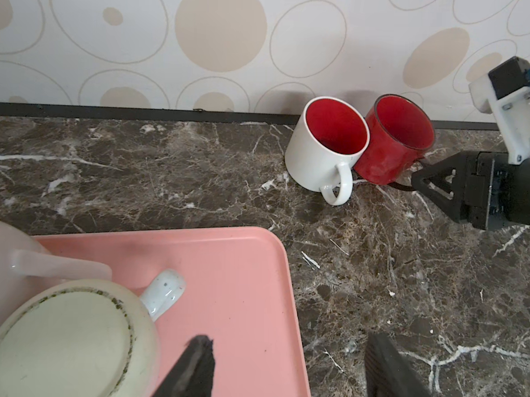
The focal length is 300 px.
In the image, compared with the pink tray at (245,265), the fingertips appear lower.
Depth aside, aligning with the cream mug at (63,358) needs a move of 4.7 inches to the left and 2.5 inches down.
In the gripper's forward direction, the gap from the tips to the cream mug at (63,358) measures 1.8 inches.
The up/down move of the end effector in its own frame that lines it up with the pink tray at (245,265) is 4.9 inches down.
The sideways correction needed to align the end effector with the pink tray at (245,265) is 1.7 inches to the left.
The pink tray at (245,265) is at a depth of 12.3 inches.
